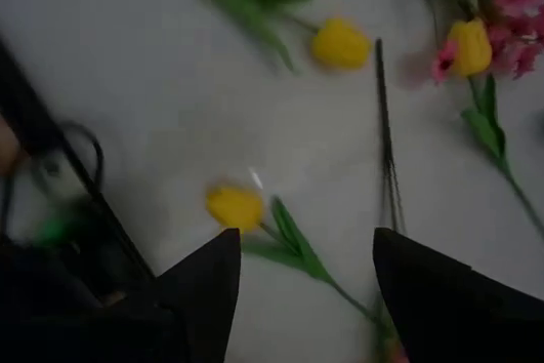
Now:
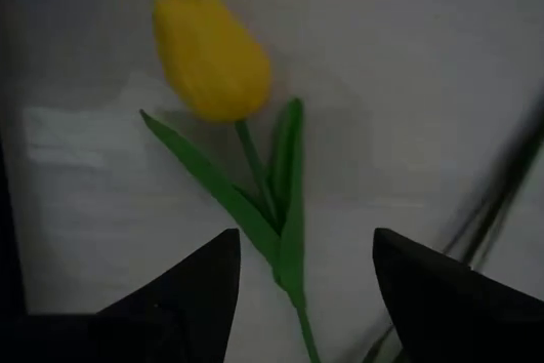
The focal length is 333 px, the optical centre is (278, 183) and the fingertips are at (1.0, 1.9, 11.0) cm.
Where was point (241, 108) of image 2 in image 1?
[257, 220]
